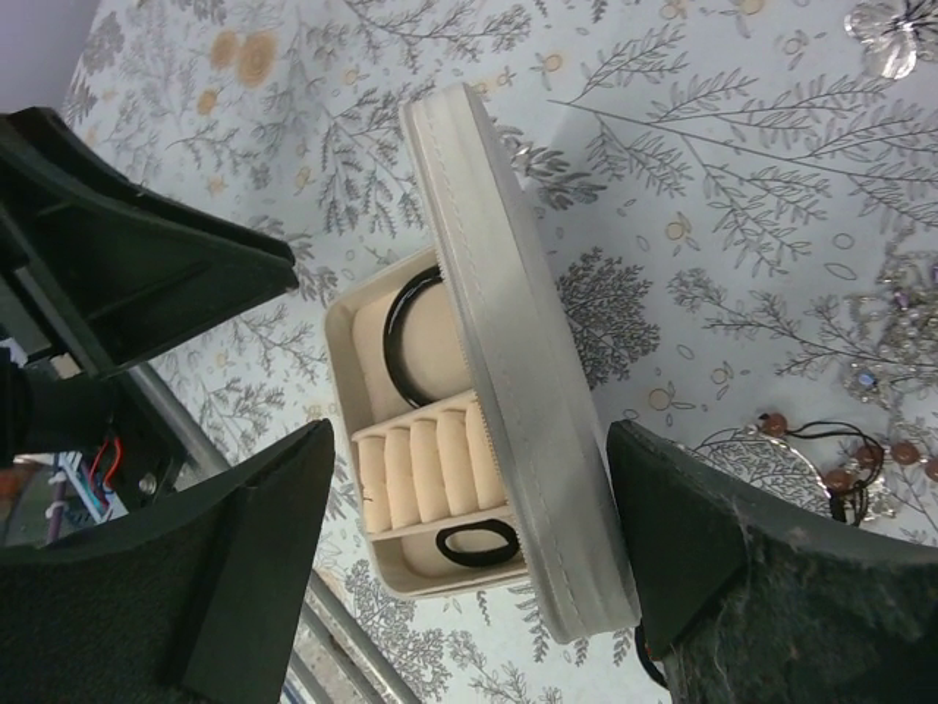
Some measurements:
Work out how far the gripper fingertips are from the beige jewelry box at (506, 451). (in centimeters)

2.6 cm

